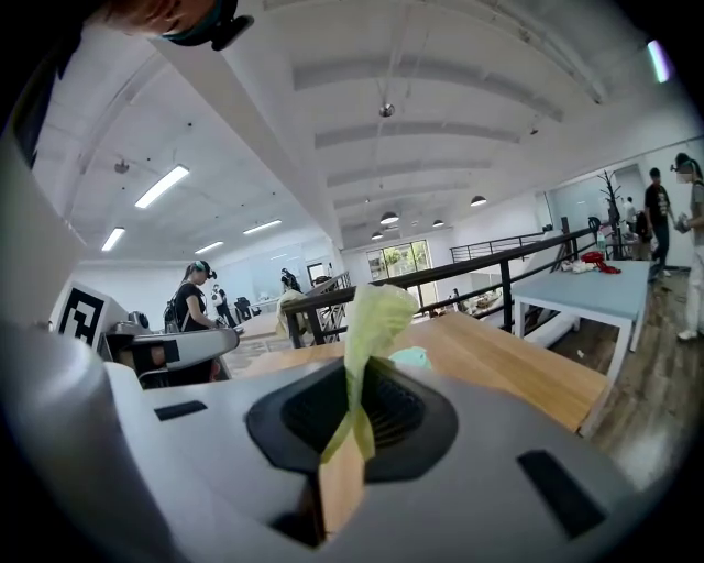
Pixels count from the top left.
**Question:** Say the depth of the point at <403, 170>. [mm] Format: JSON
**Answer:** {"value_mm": 4187}

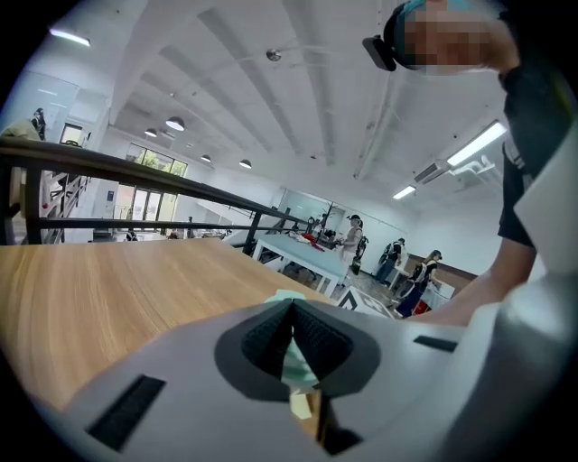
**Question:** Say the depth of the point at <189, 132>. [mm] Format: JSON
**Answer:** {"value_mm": 4400}

